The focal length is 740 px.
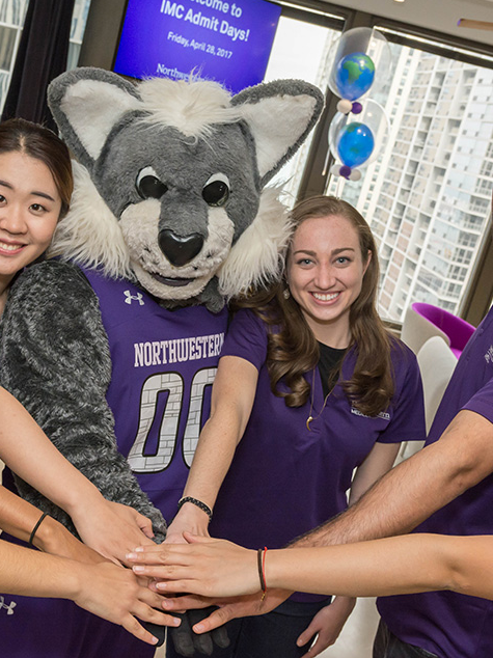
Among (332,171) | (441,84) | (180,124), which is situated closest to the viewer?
(180,124)

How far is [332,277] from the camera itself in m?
1.69

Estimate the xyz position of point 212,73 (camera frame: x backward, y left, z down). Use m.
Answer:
(-4.87, 0.22, -1.68)

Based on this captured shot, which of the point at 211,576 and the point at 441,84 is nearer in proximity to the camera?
the point at 211,576

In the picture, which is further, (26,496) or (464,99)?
(464,99)

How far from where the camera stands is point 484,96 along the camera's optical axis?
6.79 meters

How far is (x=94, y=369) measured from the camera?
1473mm

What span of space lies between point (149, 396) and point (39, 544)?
381mm

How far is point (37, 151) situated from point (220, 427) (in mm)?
677

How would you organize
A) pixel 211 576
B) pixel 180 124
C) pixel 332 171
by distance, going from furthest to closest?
pixel 332 171 → pixel 180 124 → pixel 211 576

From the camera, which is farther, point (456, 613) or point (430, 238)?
point (430, 238)

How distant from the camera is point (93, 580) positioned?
1.27 meters

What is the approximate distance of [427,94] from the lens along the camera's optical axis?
6.82m

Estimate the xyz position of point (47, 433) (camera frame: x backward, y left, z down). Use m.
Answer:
(-1.43, 0.38, 0.20)

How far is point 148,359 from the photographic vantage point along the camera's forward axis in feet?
5.10

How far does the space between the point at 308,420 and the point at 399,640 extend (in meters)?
0.53

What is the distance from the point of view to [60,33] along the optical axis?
5.16 m

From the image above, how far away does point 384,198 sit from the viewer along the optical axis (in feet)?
23.3

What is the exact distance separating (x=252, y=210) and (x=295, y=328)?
29 cm

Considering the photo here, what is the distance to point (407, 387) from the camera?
1782mm

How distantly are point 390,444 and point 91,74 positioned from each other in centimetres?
108

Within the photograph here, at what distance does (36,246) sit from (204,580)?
2.44 feet

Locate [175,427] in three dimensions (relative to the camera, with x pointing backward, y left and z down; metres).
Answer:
(-1.63, 0.15, 0.21)
